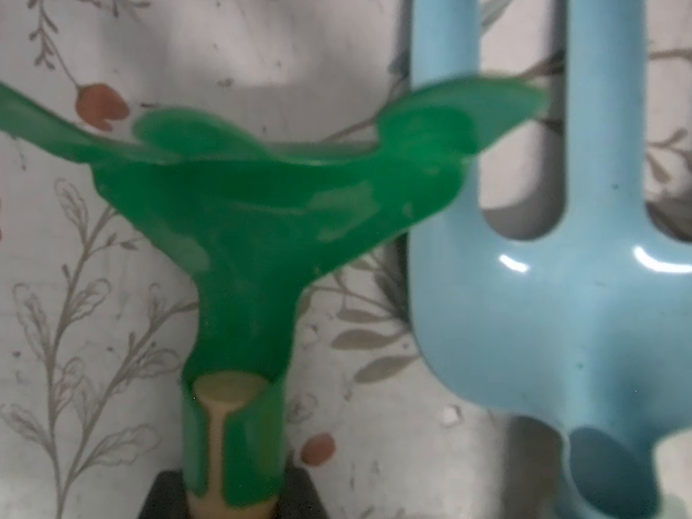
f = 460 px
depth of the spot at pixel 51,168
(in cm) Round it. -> 9
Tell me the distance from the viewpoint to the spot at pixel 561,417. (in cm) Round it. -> 9
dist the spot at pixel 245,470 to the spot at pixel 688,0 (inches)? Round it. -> 4
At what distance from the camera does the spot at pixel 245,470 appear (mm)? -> 79
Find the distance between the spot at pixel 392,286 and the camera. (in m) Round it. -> 0.10
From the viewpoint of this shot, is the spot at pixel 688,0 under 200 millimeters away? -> yes
